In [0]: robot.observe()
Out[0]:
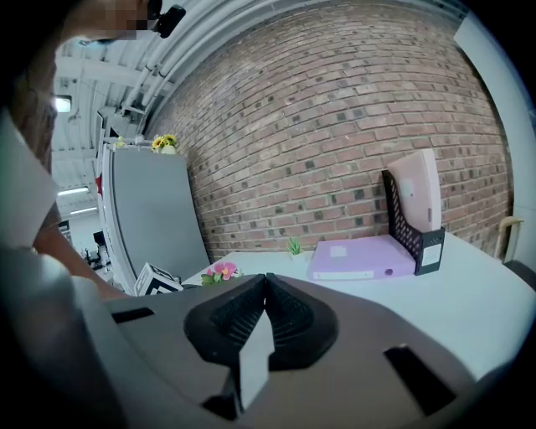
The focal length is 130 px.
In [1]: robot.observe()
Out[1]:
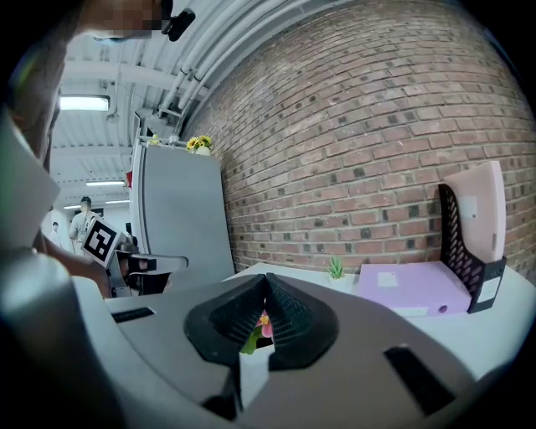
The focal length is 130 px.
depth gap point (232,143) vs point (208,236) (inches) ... 5.3
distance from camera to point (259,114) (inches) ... 27.1
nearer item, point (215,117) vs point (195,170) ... point (195,170)
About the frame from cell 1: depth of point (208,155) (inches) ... 31.9
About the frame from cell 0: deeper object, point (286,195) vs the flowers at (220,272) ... point (286,195)
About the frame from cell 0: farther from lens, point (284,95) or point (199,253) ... point (199,253)
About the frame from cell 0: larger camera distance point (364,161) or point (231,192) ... point (231,192)
